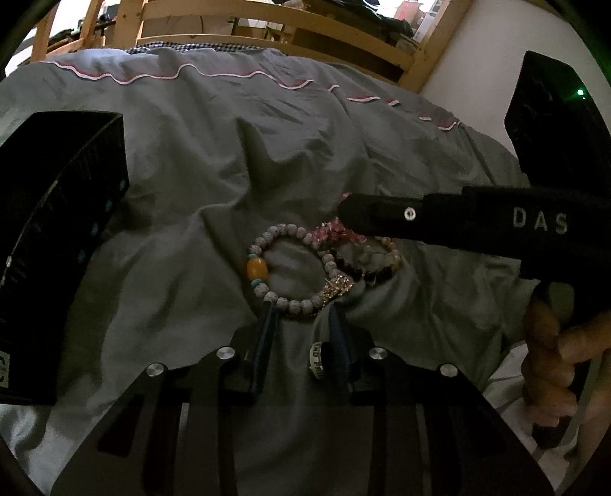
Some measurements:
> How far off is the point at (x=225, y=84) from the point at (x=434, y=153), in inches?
12.2 in.
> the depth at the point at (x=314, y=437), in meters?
0.087 m.
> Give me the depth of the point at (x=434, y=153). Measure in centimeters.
29.3 cm.
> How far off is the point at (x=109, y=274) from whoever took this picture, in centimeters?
10.3 cm.
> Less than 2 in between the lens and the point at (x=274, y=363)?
No.
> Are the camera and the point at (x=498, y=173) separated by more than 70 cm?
No.
